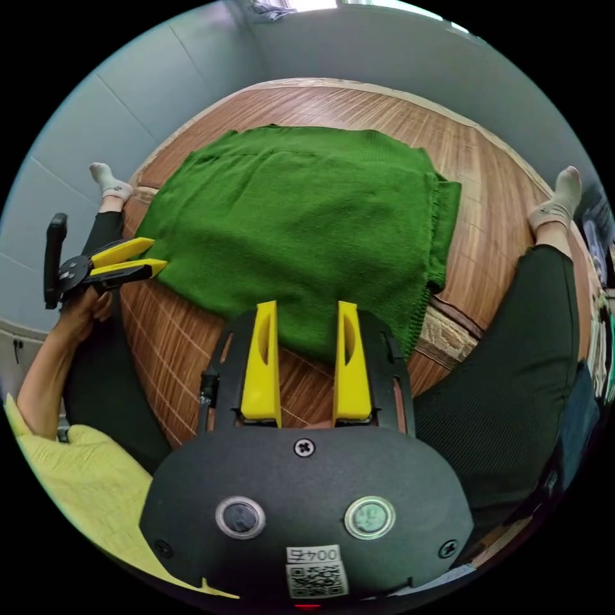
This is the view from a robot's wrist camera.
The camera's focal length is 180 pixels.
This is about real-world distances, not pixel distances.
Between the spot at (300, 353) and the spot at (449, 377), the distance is 6.4 inches.
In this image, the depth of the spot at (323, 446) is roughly 1.7 inches.
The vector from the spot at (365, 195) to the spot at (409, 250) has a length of 3.3 inches.
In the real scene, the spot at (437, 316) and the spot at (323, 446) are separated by 7.3 inches, point to point.
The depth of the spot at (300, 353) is 7.0 inches.
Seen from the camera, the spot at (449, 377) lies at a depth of 5.7 inches.
